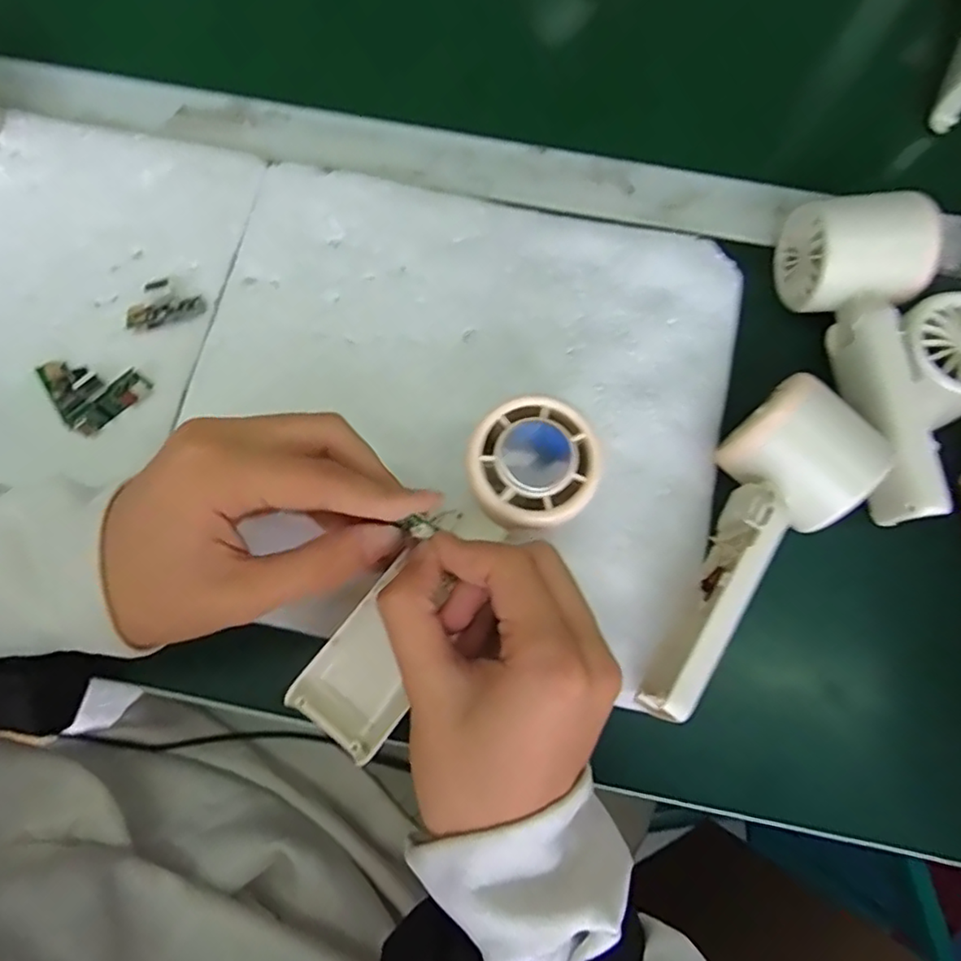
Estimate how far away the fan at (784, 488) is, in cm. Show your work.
Edges: (865, 420), (636, 701)
Actual size ~ 16.1 cm
Size in pixels = sqrt((865 - 636)**2 + (701 - 420)**2) = 362 px
Focal length ~ 610 px
Depth = focal length * actual size / size in pixels = 610 * 16.1 / 362 = 27.1 cm
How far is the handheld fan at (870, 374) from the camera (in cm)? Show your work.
Edges: (851, 195), (889, 526)
Actual size ~ 16.2 cm
Size in pixels = sqrt((889 - 851)**2 + (526 - 195)**2) = 333 px
Depth = focal length * actual size / size in pixels = 610 * 16.2 / 333 = 29.7 cm
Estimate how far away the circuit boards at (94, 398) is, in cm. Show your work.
Edges: (42, 385), (153, 385)
Actual size ~ 5.5 cm
Size in pixels = 153 - 42 = 111 px
Depth = focal length * actual size / size in pixels = 610 * 5.5 / 111 = 30.2 cm
